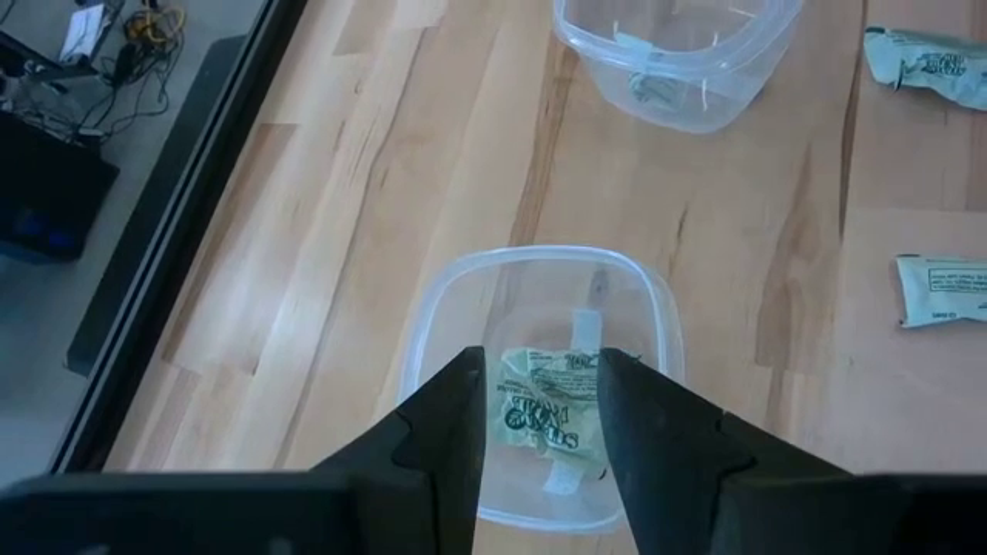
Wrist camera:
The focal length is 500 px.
gripper advance needed to reach the green-and-white packet @ (922, 60): 9 cm
the green-and-white packet @ (922, 60) left-right relation to gripper: Right
Wrist-cam up/down from the gripper axis toward the green-and-white packet @ (922, 60): Up
